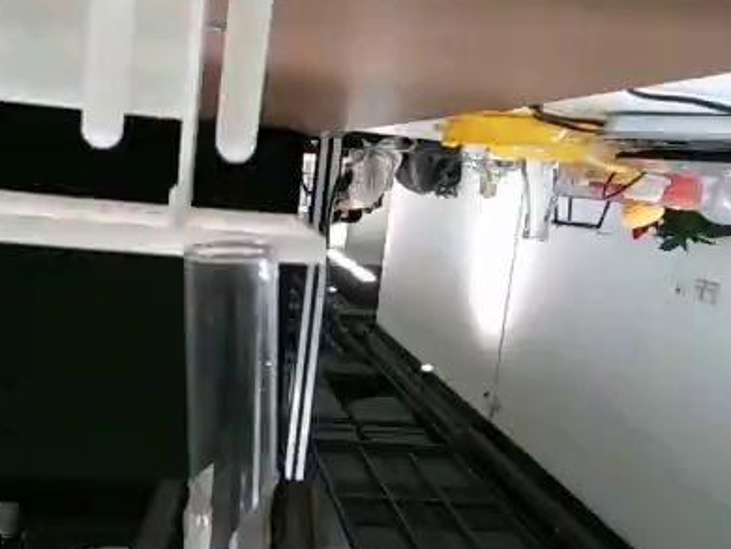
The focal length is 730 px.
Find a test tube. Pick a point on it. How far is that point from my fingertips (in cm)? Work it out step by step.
Where the fingertips would meet: at (238, 519), depth ≈ 15.6 cm
Test tube: at (229, 274), depth ≈ 13.4 cm
Forward = object depth − fingertip depth = 13.4 − 15.6 = -2.2 cm
Right of the fingertips ≈ 0.0 cm
Down from the fingertips ≈ -5.2 cm
Total distance = √(forward² + right² + down²) = √((-2.2)² + 0.0² + (-5.2)²) = 5.6 cm
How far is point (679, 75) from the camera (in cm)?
40.5
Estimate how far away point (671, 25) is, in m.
0.29
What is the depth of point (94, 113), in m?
0.15
